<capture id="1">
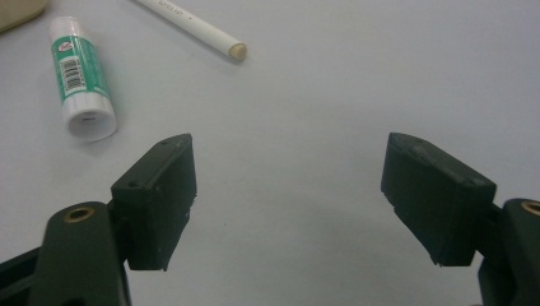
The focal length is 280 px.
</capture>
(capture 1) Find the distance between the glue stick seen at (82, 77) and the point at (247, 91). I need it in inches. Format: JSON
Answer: {"value_in": 3.8}
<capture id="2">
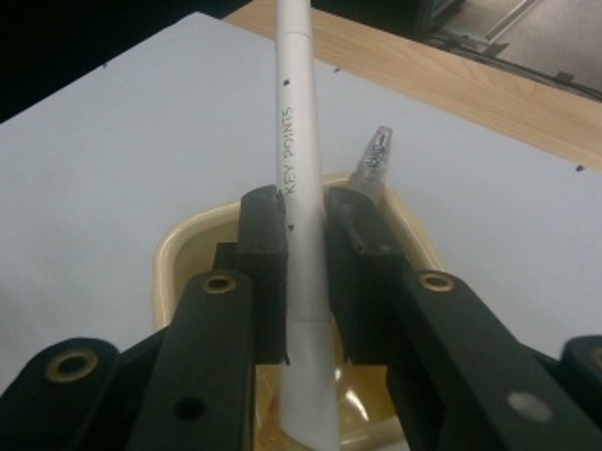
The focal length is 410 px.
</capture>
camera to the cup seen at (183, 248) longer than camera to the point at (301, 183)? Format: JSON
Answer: {"value": true}
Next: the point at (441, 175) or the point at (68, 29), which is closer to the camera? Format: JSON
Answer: {"value": "point at (441, 175)"}
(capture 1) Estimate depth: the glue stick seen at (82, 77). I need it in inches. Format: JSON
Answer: {"value_in": 6.2}
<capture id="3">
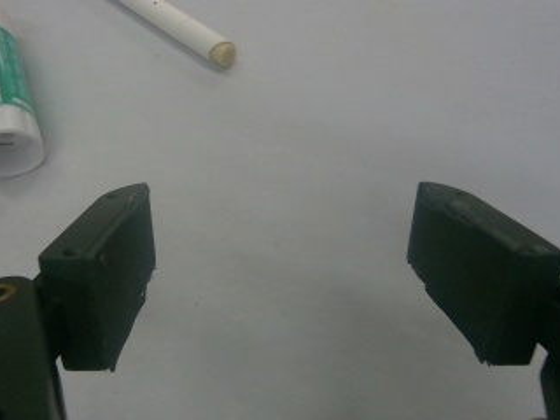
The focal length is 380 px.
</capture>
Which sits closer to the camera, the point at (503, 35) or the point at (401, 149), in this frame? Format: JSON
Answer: {"value": "point at (401, 149)"}
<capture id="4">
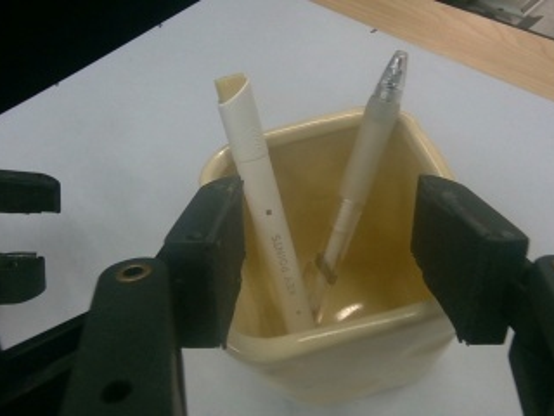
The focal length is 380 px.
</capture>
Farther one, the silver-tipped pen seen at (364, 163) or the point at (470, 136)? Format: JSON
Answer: {"value": "point at (470, 136)"}
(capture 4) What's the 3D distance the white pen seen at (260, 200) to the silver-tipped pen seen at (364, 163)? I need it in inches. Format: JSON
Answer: {"value_in": 1.6}
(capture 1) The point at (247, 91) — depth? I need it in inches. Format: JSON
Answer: {"value_in": 7.0}
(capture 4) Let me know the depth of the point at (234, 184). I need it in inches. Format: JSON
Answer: {"value_in": 4.1}
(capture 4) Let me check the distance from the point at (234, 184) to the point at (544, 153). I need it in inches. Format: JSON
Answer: {"value_in": 9.4}
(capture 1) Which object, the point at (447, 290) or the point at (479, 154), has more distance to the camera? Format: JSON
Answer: {"value": "point at (479, 154)"}
